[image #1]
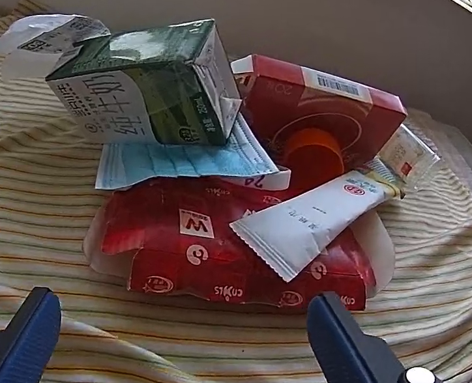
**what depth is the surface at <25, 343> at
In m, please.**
0.080 m

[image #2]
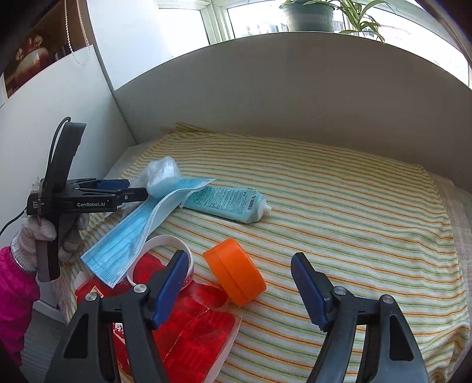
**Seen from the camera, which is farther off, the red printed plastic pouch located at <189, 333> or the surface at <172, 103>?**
the surface at <172, 103>

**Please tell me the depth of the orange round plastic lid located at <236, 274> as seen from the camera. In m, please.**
0.100 m

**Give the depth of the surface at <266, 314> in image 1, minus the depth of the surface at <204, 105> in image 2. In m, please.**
-0.108 m

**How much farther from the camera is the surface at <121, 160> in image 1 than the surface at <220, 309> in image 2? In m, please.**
0.110 m

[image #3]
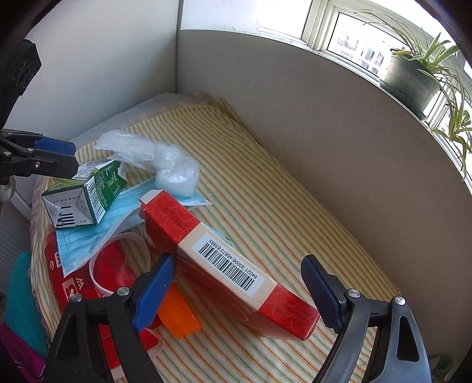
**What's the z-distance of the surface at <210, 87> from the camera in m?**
0.343 m

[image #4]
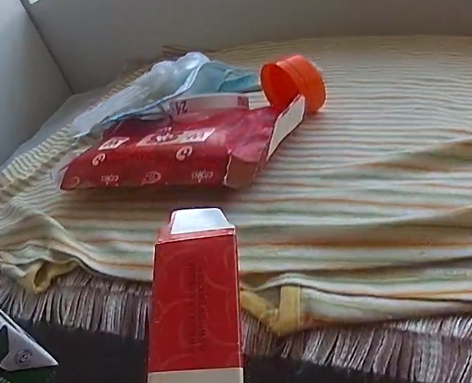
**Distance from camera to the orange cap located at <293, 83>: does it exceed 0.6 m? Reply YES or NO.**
NO

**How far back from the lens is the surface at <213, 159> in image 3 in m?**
0.252 m

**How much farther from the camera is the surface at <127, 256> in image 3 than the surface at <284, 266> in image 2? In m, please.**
0.021 m

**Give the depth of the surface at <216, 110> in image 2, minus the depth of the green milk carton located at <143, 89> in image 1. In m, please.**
0.107 m

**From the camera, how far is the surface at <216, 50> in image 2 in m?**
0.218 m

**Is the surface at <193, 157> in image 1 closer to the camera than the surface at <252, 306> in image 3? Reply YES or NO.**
NO

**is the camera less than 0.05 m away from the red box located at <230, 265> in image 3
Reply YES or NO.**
NO

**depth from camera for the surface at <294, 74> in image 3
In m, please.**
0.195 m

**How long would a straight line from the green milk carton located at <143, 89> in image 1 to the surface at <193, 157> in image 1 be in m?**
0.047 m

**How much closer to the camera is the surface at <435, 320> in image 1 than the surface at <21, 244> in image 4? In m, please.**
0.060 m

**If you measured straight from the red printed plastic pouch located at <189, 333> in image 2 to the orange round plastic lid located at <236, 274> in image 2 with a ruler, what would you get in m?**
0.053 m

